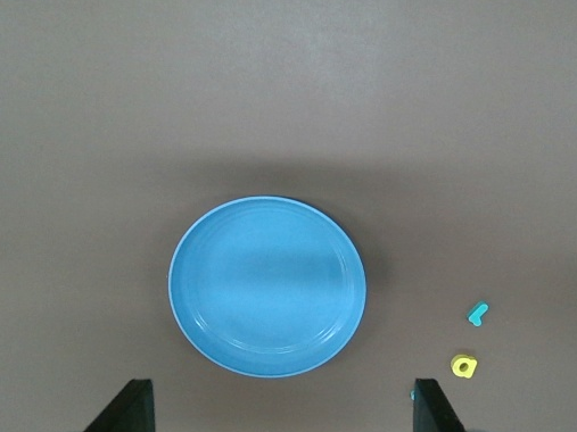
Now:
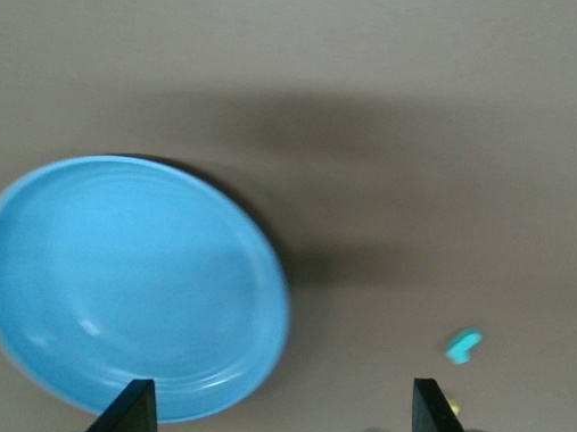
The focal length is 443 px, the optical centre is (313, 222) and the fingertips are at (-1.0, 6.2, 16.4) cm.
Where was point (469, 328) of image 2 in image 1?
[482, 301]
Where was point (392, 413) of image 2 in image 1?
[432, 367]
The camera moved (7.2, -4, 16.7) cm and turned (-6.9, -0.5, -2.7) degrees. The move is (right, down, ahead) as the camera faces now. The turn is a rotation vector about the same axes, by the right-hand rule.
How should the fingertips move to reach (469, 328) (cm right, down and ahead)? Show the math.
Match in image 1: (482, 301)
Lens distortion: small
Without the rotation = (482, 301) rotated by (6.9, 0.5, 2.7) degrees = (481, 255)
Parallax in y = 255 - 328 = -73 px
Pixels from centre = 255 - 222 = 33 px
Depth = (focal length × move down - pixels from centre × move ahead) / parallax = (443 × (-4) - 33 × 16.7) / (-73) = (-1772 - 551.1) / (-73) = -2323.1 / (-73) = 31.8 cm
Right of the camera = (x - centre x) × depth / focal length = (469 - 313) × 31.8 / 443 = 11.2 cm
Down from the camera = (y - centre y) × depth / focal length = (328 - 222) × 31.8 / 443 = 7.6 cm
From the fingertips = (right, down, depth) - fingertips = (11.2, 7.6, 31.8) - (-1.0, 6.2, 16.4) = (12.2, 1.4, 15.4) cm
Between the fingers? no
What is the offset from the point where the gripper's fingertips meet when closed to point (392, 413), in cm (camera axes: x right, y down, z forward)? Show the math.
Match in image 1: (432, 367)
Lens distortion: small
Without the rotation = (432, 367) rotated by (6.9, 0.5, 2.7) degrees = (427, 315)
Parallax in y = 315 - 413 = -98 px
Pixels from centre = 315 - 222 = 93 px
Depth = (focal length × move down - pixels from centre × move ahead) / parallax = (443 × (-4) - 93 × 16.7) / (-98) = (-1772 - 1553.1) / (-98) = -3325.1 / (-98) = 33.9 cm
Right of the camera ≈ 6.1 cm
Down from the camera ≈ 14.8 cm
From the fingertips = (right, down, depth) - fingertips = (6.1, 14.8, 33.9) - (-1.0, 6.2, 16.4) = (7.1, 8.6, 17.5) cm
Between the fingers? no
